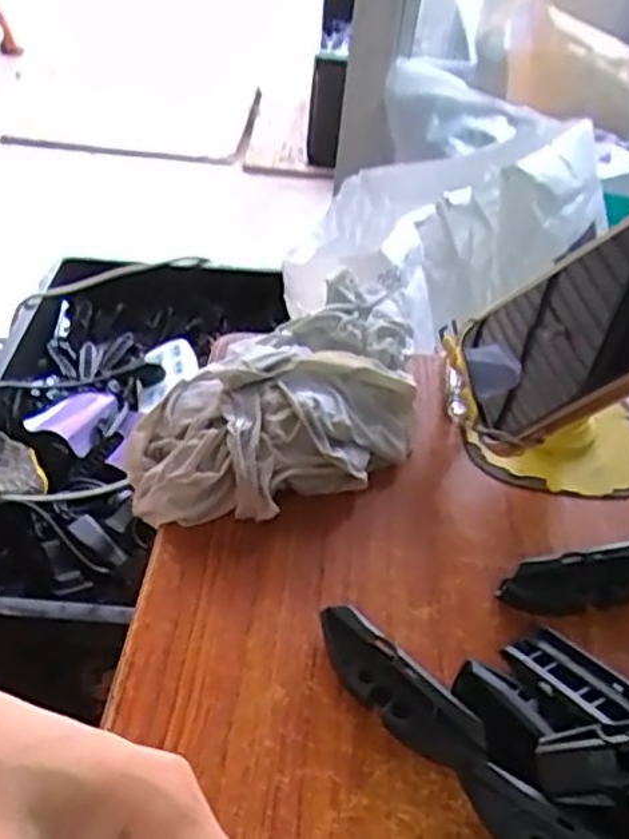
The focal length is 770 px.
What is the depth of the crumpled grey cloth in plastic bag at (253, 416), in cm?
36.9
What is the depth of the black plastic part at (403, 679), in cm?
26.6
